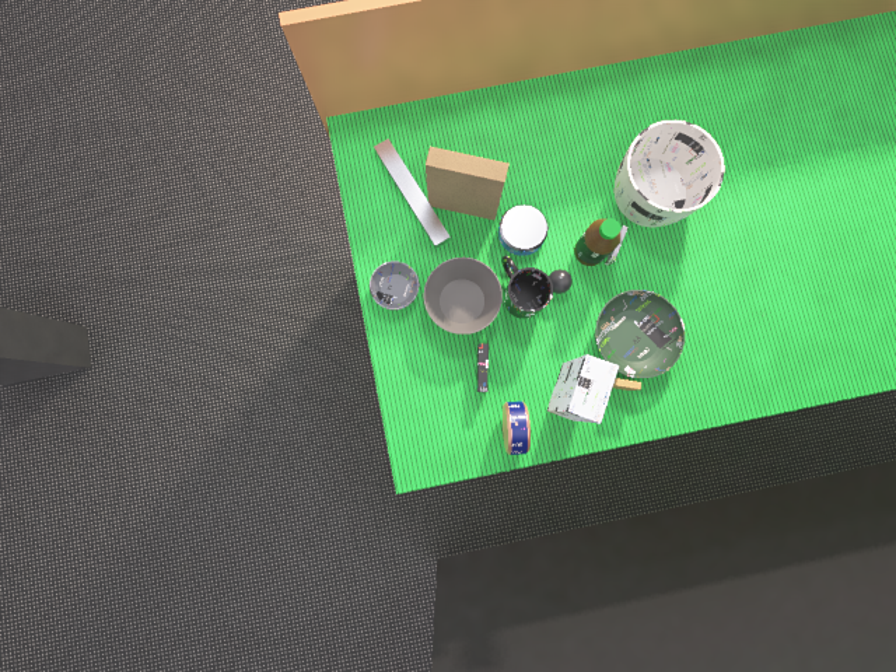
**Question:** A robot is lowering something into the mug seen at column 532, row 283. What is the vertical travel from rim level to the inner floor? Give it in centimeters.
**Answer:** 7.8 cm

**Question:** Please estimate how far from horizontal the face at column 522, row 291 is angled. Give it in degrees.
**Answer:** 0 degrees

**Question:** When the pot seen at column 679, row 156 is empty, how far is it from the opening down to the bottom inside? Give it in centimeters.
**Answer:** 10.5 cm

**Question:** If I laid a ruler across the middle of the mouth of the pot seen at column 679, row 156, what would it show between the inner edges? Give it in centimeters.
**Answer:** 14.8 cm

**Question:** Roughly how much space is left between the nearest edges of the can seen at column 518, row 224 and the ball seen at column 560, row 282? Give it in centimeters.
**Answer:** 4.7 cm

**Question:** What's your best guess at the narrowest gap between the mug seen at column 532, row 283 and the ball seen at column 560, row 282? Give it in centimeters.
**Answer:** 0.9 cm

